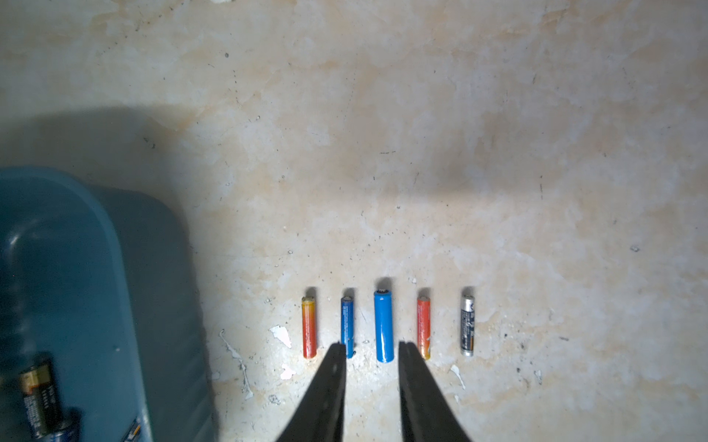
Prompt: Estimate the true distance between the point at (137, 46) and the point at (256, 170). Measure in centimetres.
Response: Roughly 12.9 cm.

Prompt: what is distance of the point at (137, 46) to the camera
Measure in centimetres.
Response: Looks like 19.4 cm.

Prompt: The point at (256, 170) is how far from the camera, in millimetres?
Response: The depth is 196 mm.

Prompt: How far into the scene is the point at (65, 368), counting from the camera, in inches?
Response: I'd estimate 7.7 in.

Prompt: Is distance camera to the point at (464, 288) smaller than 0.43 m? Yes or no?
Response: yes

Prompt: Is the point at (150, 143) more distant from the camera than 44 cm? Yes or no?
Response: no

